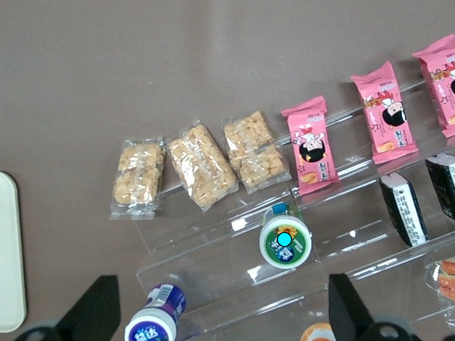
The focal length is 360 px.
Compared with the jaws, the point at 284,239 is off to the right.
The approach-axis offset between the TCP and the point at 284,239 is 22 centimeters.
